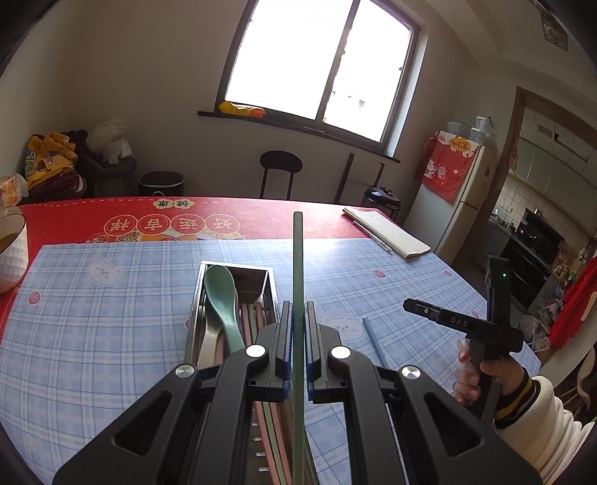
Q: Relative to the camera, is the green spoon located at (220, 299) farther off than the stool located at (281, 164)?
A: no
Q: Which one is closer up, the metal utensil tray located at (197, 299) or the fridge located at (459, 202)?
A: the metal utensil tray
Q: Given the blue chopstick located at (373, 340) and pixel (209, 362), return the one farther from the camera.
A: the blue chopstick located at (373, 340)
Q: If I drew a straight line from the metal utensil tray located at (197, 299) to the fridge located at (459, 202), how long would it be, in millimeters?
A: 1915 mm
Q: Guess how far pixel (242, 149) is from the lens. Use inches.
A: 46.3 in
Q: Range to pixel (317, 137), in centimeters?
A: 133.9 cm
